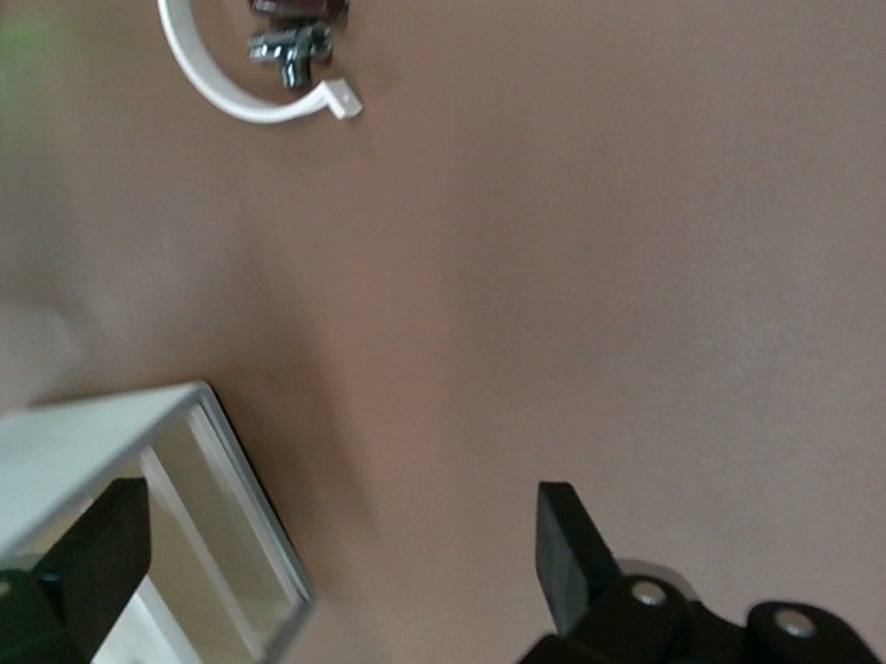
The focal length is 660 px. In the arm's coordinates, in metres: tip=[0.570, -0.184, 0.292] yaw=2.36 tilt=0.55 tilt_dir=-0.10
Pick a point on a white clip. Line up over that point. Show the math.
White clip: pixel (180, 21)
Where the gripper would land: (569, 190)
Offset right in the image ≈ -0.284 m
Offset up in the image ≈ 0.097 m
Image right, in the arm's axes = (cos(yaw), sin(yaw)) = (cos(2.36), sin(2.36)) = (-0.710, 0.704)
Image up, in the arm's axes = (-sin(yaw), cos(yaw)) = (-0.704, -0.710)
Move = offset right * image right + offset up * image up = -0.284 * (-0.710, 0.704) + 0.097 * (-0.704, -0.710) = (0.133, -0.269) m
Goal = tip + move = (0.570, -0.184) + (0.133, -0.269) = (0.703, -0.453) m
Length of the move = sqrt(0.133^2 + (-0.269)^2) = 0.300 m
Lined up before the move (within 0.02 m)? 0.300 >= 0.02, so no
